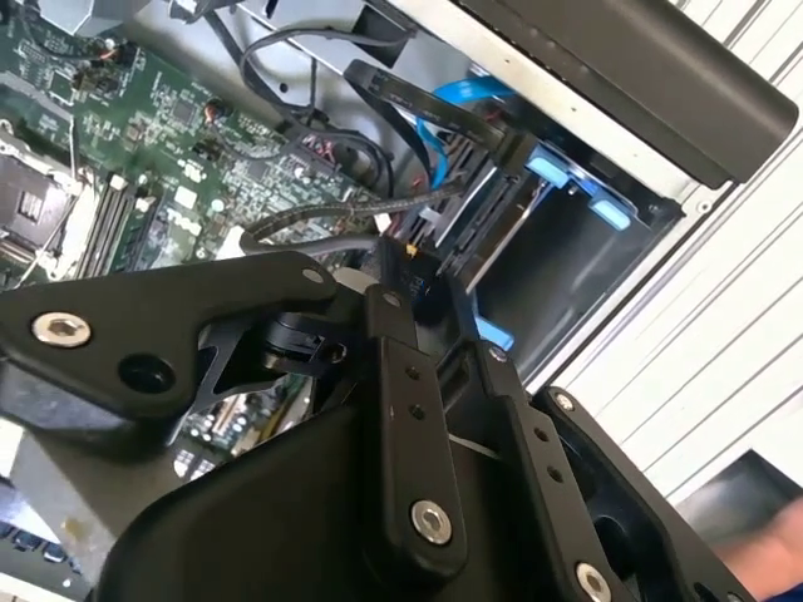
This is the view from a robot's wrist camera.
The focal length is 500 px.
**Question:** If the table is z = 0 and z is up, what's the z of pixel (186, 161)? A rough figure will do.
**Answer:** It's 0 mm up.

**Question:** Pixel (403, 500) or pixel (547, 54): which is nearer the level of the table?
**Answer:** Pixel (547, 54) is lower.

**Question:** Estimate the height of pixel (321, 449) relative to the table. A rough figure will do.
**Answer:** Its height is 284 mm.

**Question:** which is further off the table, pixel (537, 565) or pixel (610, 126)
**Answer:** It's pixel (537, 565).

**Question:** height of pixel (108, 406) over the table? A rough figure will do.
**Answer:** Its height is 293 mm.

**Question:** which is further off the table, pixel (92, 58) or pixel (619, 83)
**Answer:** It's pixel (619, 83).

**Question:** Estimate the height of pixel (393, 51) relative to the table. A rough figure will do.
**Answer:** Its height is 87 mm.

